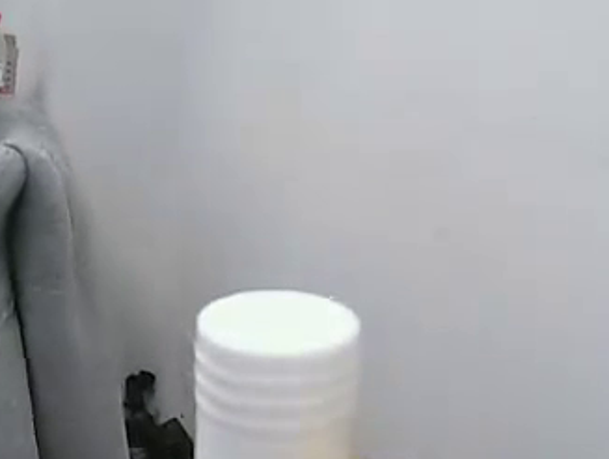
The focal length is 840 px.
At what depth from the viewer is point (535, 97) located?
0.660m

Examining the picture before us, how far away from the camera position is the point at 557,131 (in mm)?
644

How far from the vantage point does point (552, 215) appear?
649 mm

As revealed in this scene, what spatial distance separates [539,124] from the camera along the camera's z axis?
0.657 meters

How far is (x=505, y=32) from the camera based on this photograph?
2.233 ft

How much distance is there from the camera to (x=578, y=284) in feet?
2.070

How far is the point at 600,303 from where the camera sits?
617 millimetres

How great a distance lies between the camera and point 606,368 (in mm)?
613

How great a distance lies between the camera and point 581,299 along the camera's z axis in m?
0.628
